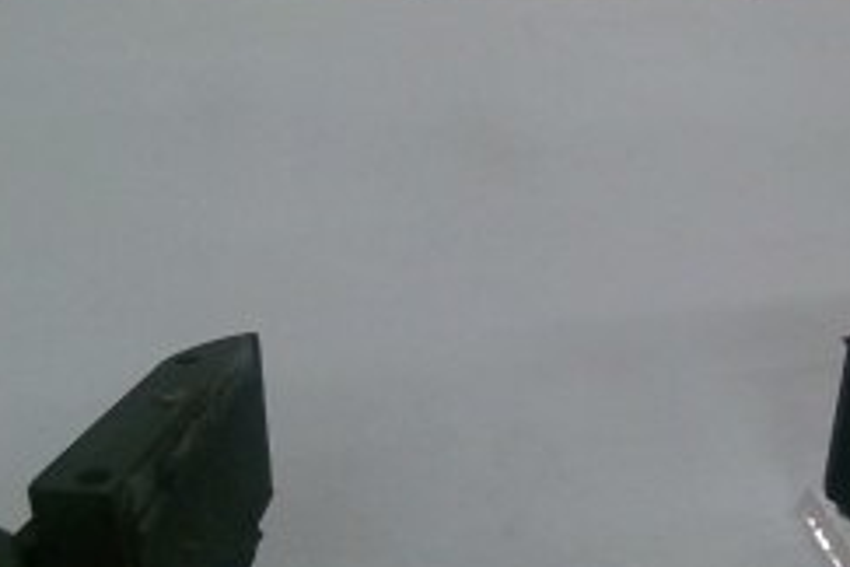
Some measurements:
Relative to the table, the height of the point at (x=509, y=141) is 0 mm.
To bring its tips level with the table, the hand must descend 77 mm.
